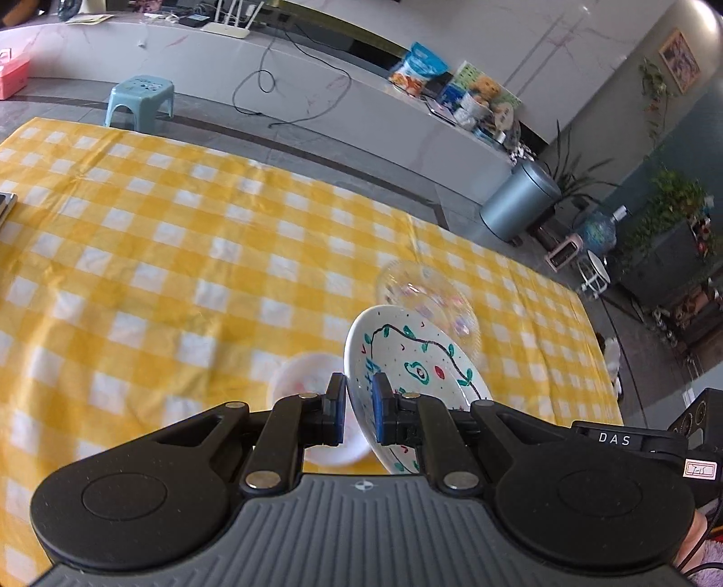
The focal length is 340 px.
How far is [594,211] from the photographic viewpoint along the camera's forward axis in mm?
2031

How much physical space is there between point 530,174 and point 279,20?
134.1cm

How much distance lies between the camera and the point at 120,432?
0.602 feet

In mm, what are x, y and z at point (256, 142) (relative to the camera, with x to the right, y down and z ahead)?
(-393, -591, 1113)

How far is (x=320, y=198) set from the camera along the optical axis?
430 millimetres

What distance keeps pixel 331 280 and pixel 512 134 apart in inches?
66.08

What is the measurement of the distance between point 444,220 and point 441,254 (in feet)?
3.282

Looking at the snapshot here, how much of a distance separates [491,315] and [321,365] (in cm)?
28.9

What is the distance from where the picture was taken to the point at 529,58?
1.200 m

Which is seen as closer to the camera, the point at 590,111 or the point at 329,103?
the point at 329,103

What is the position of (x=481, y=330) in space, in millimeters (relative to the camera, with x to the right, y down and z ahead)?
(162, 38, 438)

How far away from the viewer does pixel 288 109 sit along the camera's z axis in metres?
1.224

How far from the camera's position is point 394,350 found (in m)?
0.195

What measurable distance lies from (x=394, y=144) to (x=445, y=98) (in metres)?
0.403

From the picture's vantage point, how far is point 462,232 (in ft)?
4.700

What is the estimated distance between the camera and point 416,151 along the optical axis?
1.435 m

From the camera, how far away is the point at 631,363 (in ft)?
5.861

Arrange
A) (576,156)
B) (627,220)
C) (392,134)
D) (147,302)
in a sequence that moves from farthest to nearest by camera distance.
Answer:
(627,220), (576,156), (392,134), (147,302)

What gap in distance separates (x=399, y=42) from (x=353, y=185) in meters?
0.768

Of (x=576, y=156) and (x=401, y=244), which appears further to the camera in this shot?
(x=576, y=156)

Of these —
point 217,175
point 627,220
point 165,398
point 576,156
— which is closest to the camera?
point 165,398

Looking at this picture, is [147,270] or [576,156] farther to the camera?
[576,156]

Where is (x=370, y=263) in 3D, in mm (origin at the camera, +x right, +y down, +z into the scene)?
(10, -47, 403)
